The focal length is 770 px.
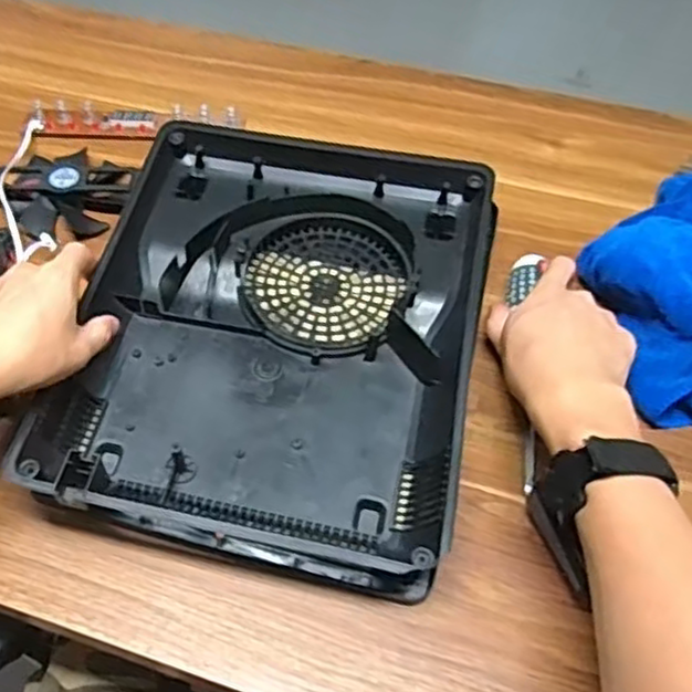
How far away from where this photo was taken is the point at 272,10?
2.462 metres

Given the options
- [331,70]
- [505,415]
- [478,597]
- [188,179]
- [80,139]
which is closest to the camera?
[478,597]

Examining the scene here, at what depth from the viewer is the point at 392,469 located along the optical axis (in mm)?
516

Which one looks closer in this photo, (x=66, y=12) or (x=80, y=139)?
(x=80, y=139)

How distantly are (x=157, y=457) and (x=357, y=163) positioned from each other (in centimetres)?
29.5

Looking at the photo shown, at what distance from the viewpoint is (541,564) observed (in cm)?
50.7

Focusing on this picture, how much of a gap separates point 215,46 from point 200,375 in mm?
426

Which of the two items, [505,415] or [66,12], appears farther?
[66,12]

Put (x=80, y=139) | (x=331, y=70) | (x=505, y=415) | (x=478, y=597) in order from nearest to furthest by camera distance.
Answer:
(x=478, y=597) < (x=505, y=415) < (x=80, y=139) < (x=331, y=70)

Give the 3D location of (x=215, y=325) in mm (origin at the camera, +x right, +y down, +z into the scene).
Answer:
(-101, -15, 572)

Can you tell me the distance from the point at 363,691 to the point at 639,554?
0.175m

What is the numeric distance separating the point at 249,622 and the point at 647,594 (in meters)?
0.226

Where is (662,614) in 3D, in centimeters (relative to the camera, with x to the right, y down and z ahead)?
(14.1, 12.3, 36.8)

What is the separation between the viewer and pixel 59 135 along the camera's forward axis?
70.6cm

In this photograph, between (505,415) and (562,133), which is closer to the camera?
(505,415)

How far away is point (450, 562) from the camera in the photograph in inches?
19.69

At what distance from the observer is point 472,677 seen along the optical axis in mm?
463

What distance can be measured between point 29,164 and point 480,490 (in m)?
0.478

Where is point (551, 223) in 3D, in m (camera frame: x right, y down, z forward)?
(0.166, -0.101, 0.682)

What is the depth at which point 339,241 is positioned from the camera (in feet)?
2.068

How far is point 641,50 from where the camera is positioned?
2286mm

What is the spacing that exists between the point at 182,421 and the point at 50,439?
0.298 feet

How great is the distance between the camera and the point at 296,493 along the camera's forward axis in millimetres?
499
